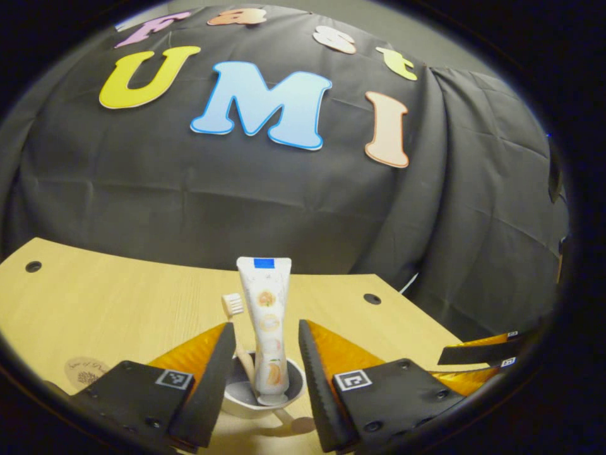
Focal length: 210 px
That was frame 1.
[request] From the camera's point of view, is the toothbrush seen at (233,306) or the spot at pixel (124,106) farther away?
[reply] Between the spot at pixel (124,106) and the toothbrush seen at (233,306), the object deeper in the scene is the spot at pixel (124,106).
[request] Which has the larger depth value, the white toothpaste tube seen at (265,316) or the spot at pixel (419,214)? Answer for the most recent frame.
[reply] When the white toothpaste tube seen at (265,316) and the spot at pixel (419,214) are compared by camera distance, the farther is the spot at pixel (419,214).
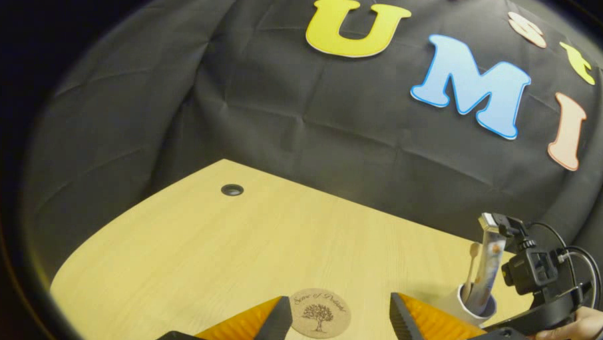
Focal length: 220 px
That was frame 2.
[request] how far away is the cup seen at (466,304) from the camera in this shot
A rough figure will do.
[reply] The range from the camera to the cup seen at (466,304) is 19cm.
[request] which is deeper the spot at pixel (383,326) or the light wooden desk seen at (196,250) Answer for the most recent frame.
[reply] Checking the spot at pixel (383,326) against the light wooden desk seen at (196,250), the farther from the camera turns out to be the light wooden desk seen at (196,250).
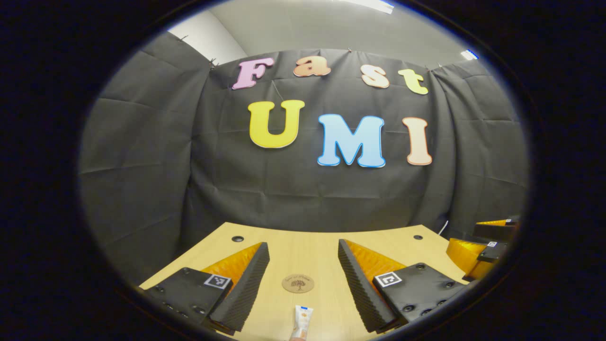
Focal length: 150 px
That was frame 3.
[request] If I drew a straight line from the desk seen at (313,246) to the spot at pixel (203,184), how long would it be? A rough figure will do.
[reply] The distance of the desk seen at (313,246) from the spot at pixel (203,184) is about 87cm.
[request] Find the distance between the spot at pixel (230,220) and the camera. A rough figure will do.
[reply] The camera's distance to the spot at pixel (230,220) comes out to 92cm.
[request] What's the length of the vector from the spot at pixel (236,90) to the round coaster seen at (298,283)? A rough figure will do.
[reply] In the real scene, the spot at pixel (236,90) and the round coaster seen at (298,283) are separated by 128cm, point to point.
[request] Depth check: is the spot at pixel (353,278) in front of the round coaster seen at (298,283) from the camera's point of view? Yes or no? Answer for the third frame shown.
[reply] Yes.
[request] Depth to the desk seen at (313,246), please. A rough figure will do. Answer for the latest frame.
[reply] Along the camera's viewing axis, the desk seen at (313,246) is 59cm out.
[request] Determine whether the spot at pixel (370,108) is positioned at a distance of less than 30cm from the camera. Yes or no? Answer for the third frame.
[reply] No.
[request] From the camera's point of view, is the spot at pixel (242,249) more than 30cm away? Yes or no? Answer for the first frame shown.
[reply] Yes.
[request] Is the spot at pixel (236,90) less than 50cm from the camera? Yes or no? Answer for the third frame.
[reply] No.
